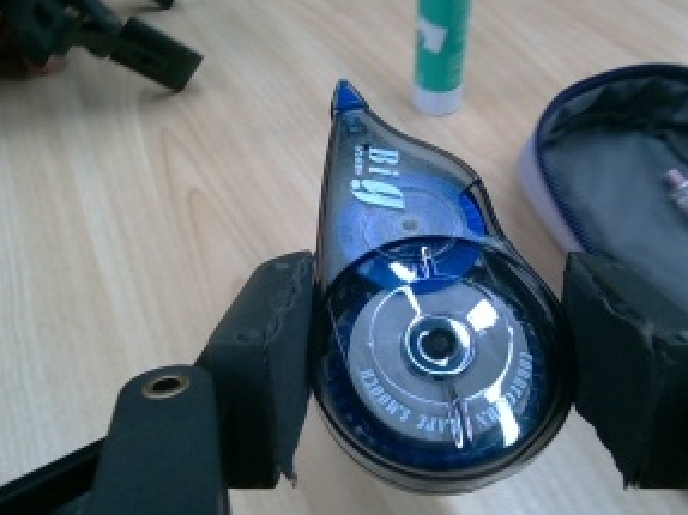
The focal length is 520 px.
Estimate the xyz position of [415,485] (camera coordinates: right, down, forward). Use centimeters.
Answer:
(1.1, 3.6, 8.0)

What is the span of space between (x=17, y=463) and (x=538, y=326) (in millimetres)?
172

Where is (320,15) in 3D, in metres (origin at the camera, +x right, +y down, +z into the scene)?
(-0.014, -0.156, 0.340)

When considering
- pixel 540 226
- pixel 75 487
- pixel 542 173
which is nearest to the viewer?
pixel 75 487

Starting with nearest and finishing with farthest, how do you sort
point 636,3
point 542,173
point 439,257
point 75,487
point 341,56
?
point 75,487 → point 439,257 → point 542,173 → point 341,56 → point 636,3

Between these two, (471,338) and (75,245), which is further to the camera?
(75,245)

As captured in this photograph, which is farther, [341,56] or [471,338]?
[341,56]

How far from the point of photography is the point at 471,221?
0.096 meters

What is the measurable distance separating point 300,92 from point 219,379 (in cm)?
24.1

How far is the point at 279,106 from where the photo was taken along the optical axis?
0.283 metres

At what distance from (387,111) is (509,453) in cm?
22.3

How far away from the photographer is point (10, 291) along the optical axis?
219mm

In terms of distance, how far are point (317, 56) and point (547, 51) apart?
0.137m

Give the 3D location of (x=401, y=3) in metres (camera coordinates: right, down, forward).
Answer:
(0.039, -0.168, 0.343)

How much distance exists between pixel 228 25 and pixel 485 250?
11.95 inches

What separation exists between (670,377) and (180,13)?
1.209 feet

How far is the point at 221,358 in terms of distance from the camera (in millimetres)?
73

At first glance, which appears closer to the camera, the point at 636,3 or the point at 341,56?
the point at 341,56

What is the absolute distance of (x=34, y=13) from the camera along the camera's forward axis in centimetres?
25.6

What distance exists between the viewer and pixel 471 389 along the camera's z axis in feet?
0.268

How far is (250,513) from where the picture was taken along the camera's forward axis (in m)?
0.159

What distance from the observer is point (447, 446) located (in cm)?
7.9

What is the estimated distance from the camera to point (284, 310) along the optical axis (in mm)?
82
